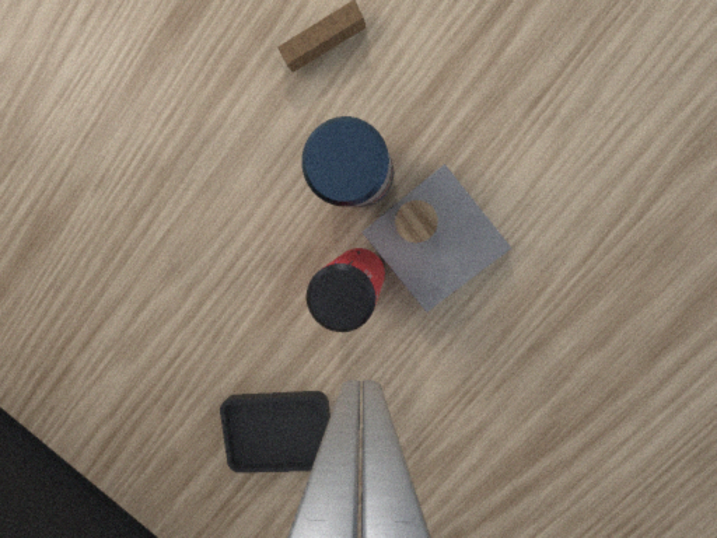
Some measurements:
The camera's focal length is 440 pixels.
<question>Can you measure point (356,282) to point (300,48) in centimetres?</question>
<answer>24</answer>
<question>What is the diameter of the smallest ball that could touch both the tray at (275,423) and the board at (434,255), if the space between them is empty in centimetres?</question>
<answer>15</answer>
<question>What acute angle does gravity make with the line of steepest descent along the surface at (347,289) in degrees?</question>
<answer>90</answer>
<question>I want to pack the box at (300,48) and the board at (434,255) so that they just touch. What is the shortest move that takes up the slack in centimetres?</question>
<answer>15</answer>
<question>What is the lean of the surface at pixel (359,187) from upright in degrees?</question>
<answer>89</answer>
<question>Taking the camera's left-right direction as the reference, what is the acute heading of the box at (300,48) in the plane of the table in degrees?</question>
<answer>28</answer>
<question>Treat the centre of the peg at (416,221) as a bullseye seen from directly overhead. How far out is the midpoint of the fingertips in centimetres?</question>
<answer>5</answer>
